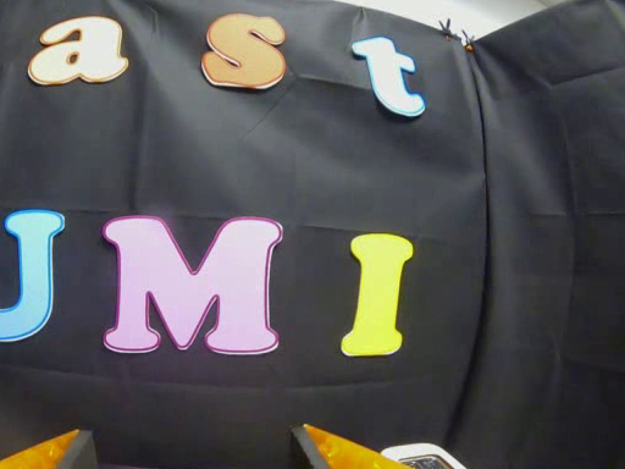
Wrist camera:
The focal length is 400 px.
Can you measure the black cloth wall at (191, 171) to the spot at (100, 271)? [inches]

Around 11.8 inches.

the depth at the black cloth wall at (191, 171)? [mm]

Around 787 millimeters.

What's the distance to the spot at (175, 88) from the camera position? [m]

Around 0.808 meters.

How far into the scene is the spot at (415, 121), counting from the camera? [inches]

Around 39.2 inches.

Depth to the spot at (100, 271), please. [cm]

Around 69.8 centimeters.

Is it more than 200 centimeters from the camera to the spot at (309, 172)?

Nope.

